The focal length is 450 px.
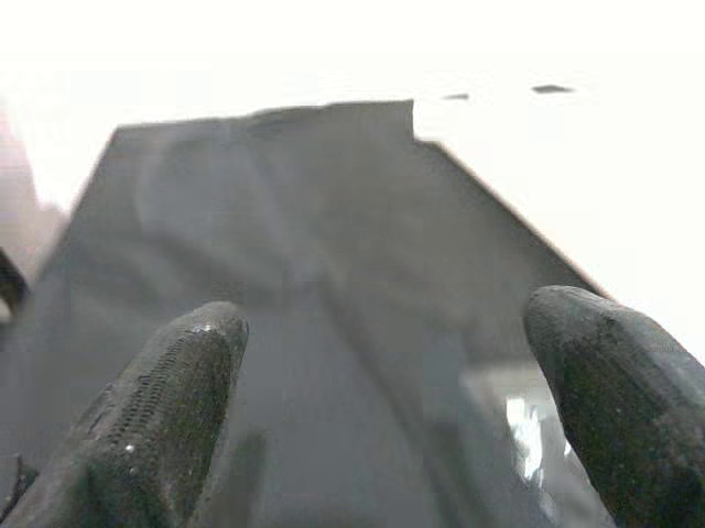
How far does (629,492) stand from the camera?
0.223 feet

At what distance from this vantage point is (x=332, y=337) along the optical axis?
0.256 meters

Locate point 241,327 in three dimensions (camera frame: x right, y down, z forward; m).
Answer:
(-0.025, 0.014, 0.098)

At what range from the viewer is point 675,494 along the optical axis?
0.060 m

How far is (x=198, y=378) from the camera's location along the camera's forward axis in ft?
0.244

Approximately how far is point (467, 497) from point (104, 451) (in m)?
0.164

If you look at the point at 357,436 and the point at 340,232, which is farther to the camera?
the point at 340,232

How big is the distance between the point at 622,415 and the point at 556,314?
25 millimetres

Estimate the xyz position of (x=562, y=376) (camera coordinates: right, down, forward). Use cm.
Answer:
(3.9, 2.2, 8.4)

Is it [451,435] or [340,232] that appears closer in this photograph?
[451,435]

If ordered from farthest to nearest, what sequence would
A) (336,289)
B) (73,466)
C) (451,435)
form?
(336,289), (451,435), (73,466)

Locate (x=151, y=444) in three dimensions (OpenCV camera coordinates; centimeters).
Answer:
(-2.8, 2.5, 6.1)

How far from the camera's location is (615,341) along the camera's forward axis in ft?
0.238

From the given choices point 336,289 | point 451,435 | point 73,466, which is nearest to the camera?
point 73,466

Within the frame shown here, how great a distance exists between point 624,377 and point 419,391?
16.4 centimetres

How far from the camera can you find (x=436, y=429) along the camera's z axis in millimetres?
209

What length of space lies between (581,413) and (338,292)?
0.215 meters

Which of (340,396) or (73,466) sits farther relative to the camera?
(340,396)

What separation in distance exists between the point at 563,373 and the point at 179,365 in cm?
6.9

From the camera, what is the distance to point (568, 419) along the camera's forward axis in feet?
0.276

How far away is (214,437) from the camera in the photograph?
3.18 inches

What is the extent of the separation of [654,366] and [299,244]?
0.281 m

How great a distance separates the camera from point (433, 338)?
0.251 m
